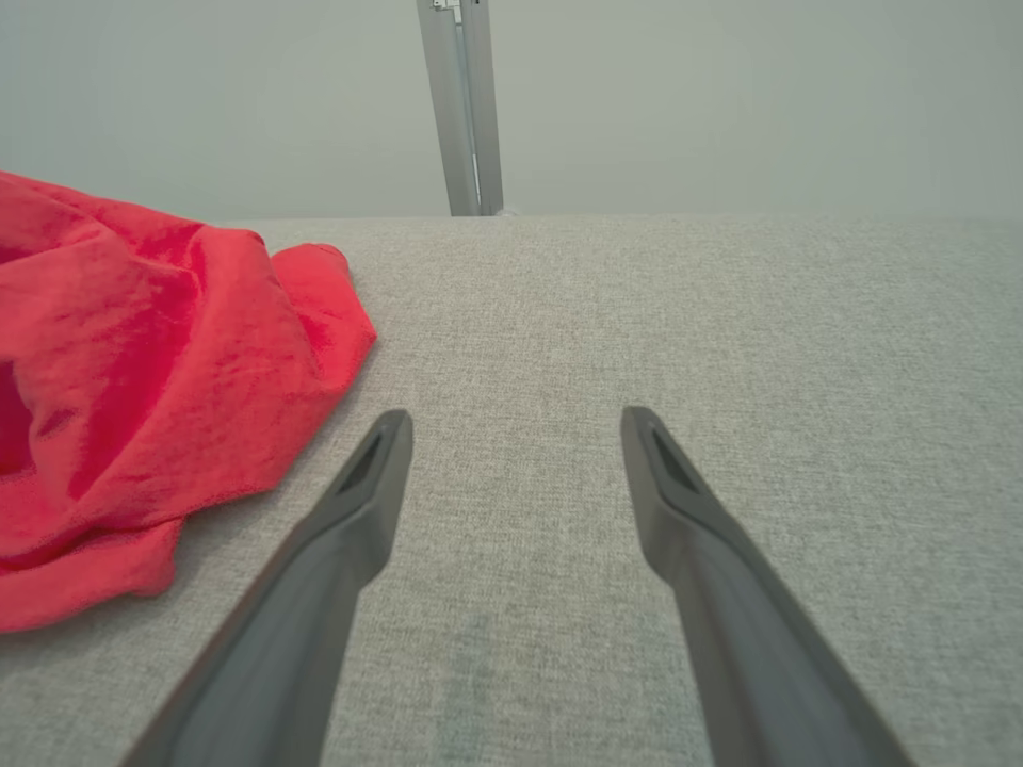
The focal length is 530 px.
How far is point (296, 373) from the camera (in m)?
0.19
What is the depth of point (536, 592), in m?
0.15
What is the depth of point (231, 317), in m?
0.19
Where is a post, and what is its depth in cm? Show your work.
Position in the image: (460, 105)
Edge pixels: (433, 109), (496, 104)
Span in the image = sqrt((496 - 433)**2 + (109 - 104)**2) = 63 px
True span ~ 7.4 cm
Distance = focal length * true span / span in the image = 530 * 7.4 / 63 = 62.3 cm
